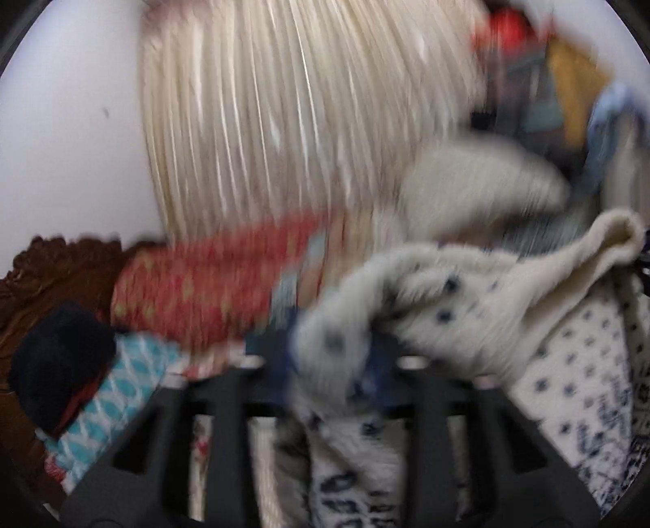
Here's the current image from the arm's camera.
<question>70 inches — is the red patterned cloth @ (203, 293) closer than that to the camera?</question>
<answer>yes</answer>
<question>Farther one, the surface at (465, 196) or the surface at (347, 200)?</question>
<answer>surface at (347, 200)</answer>
<question>Which is the closer of the two, the surface at (229, 202) or the surface at (489, 161)?</question>
<answer>surface at (489, 161)</answer>
<question>Less than 2 inches from the camera: is that where the surface at (432, 373) is?</question>
<answer>no</answer>
<question>Which one is deeper in the image, the surface at (456, 152) or the surface at (173, 147)?</question>
<answer>surface at (173, 147)</answer>
<question>Estimate the distance that separates the surface at (432, 373) and the red patterned cloth @ (203, 293). (in inches) Leave out the unit.</question>
<answer>30.6</answer>
